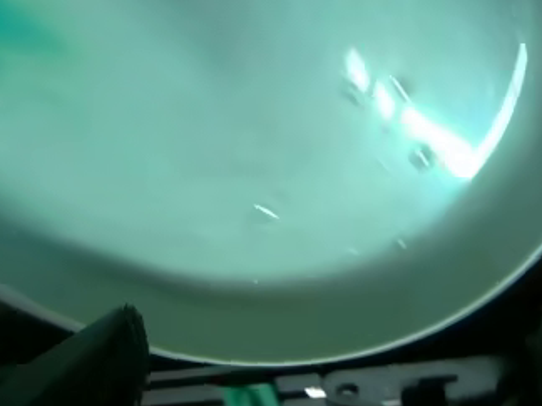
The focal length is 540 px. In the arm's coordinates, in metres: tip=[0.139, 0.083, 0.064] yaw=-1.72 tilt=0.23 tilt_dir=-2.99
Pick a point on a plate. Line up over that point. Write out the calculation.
Plate: at (221, 107)
Spot straight below the gripper: (317, 138)
Error right in the picture ≈ -0.025 m
Error up in the picture ≈ 0.009 m
Picture right, in the arm's axes = (cos(yaw), sin(yaw)) = (cos(-1.72), sin(-1.72)) = (-0.149, -0.989)
Picture up, in the arm's axes = (-sin(yaw), cos(yaw)) = (0.989, -0.149)
Move = error right × picture right + error up × picture up = -0.025 × (-0.149, -0.989) + 0.009 × (0.989, -0.149) = (0.013, 0.023) m
Target = tip + move = (0.139, 0.083) + (0.013, 0.023) = (0.152, 0.106) m
Length of the move = √(0.013² + 0.023²) = 0.026 m
Lined up already (within 0.02 m)? 0.026 ≥ 0.02, so no
